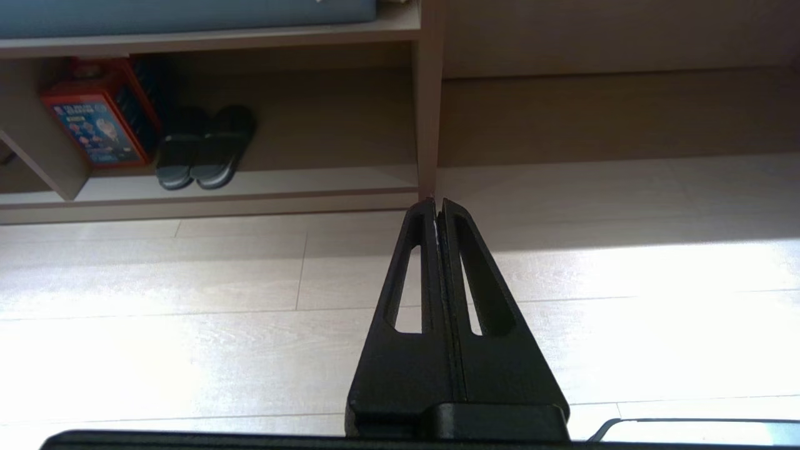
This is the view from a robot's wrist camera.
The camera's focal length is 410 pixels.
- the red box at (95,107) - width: 16.9 cm
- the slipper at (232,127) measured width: 10.1 cm
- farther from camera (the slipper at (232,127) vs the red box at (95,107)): The slipper
